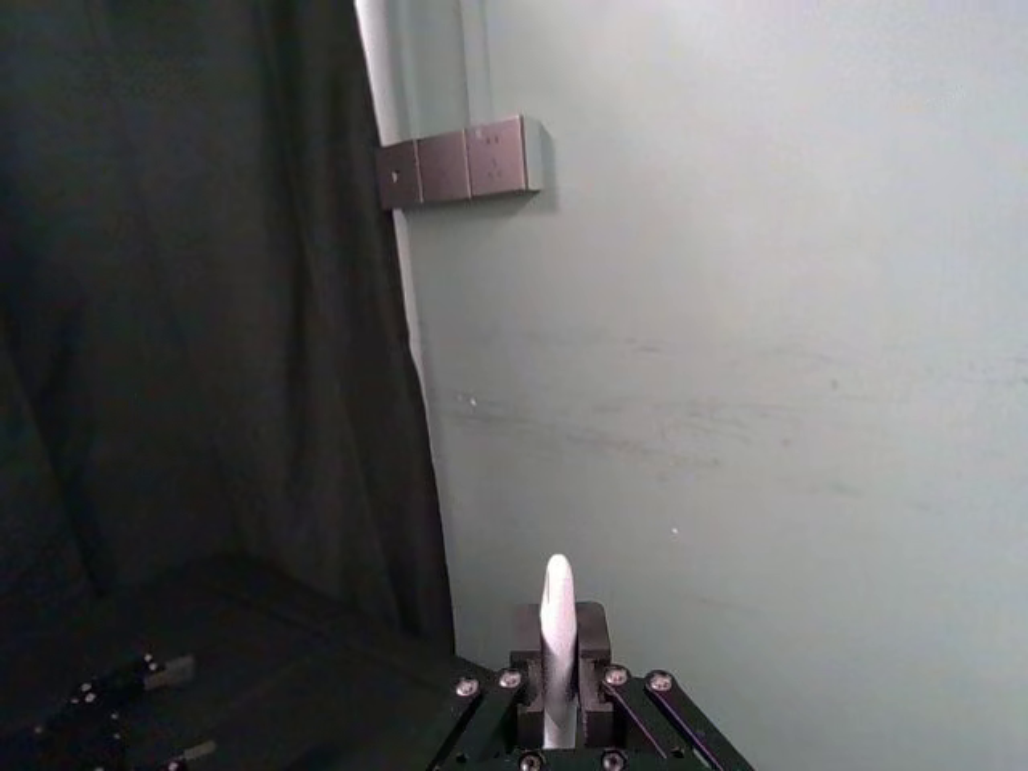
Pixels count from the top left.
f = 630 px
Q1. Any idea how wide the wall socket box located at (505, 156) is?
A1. 0.084 m

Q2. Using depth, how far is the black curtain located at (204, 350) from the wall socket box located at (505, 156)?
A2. 0.478 m

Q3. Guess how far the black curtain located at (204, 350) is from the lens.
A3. 0.856 m

